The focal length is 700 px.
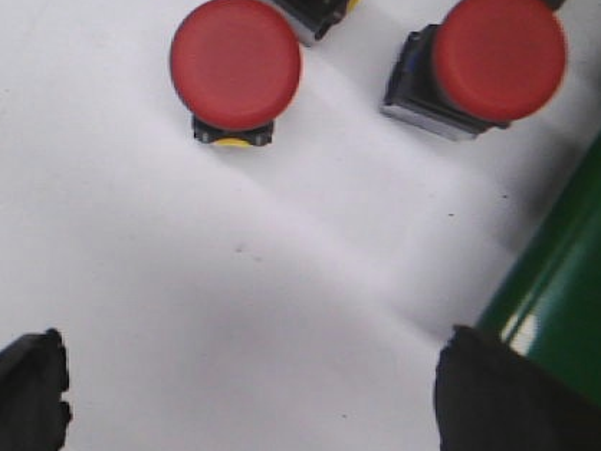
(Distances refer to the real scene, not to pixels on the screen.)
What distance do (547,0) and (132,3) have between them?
152mm

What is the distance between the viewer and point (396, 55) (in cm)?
28.0

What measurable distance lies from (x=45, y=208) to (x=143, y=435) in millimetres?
97

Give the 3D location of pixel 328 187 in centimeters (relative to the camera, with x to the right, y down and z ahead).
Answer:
(1.1, -1.5, 27.9)

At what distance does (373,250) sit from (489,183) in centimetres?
5.3

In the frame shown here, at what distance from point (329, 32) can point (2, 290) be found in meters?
0.163

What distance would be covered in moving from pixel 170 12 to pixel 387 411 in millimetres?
179

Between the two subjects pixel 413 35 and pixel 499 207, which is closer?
pixel 413 35

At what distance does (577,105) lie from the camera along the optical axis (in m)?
0.286

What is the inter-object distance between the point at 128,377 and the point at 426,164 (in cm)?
14.4

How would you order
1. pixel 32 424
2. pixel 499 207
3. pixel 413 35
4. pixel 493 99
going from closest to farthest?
pixel 32 424
pixel 493 99
pixel 413 35
pixel 499 207

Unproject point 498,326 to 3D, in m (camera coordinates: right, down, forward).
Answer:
(0.059, 0.031, 0.218)

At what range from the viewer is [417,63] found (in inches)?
9.54

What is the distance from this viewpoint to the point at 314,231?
0.916ft

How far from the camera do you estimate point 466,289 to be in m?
0.284

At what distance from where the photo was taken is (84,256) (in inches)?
10.67

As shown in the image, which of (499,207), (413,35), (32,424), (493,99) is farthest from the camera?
(499,207)

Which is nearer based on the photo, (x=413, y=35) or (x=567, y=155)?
(x=413, y=35)

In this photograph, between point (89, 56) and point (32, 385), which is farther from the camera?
point (89, 56)

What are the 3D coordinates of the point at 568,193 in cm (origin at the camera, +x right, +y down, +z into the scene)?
(8.2, -1.0, 22.4)

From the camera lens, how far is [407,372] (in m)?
0.284

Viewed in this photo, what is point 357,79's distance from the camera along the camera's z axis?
11.00 inches

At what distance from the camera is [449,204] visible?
28.3 cm
